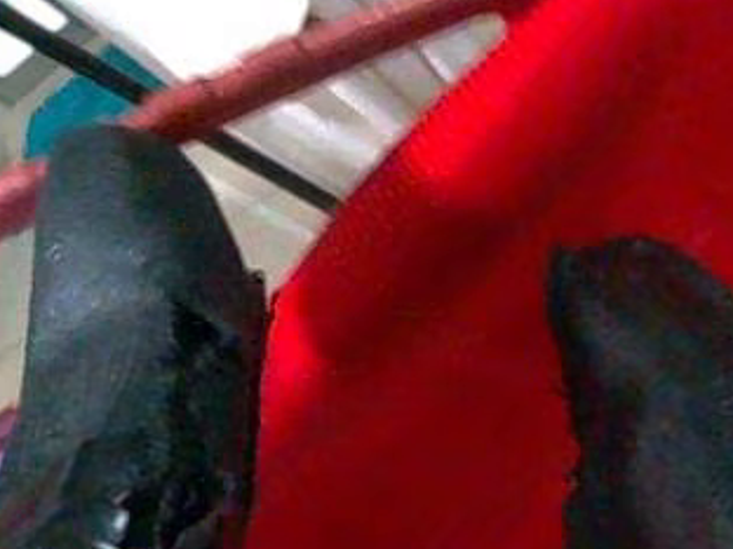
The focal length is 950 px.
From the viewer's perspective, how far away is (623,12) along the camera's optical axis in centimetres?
9.9

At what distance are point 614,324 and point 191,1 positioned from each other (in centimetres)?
54.2

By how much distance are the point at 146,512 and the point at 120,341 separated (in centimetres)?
1.2

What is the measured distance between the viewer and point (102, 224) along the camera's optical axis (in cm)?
7.4

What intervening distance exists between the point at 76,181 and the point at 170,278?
0.02 metres

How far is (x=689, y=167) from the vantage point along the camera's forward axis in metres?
0.12

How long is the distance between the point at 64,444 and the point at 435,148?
53 mm

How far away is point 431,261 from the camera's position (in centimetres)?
10.5

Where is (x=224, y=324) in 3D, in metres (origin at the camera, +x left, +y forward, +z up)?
(0.011, 0.071, -0.004)

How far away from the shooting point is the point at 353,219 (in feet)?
0.34

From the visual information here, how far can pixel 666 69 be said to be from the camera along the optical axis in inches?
4.18

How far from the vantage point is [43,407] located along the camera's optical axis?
64 mm

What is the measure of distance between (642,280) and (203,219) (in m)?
0.04

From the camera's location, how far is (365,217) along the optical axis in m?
0.10

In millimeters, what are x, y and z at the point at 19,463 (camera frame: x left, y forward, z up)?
(23, 62, -12)

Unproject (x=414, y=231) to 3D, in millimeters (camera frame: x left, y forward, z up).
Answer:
(-5, 103, 5)

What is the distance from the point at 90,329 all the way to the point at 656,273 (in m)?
0.05

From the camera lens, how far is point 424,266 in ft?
0.34
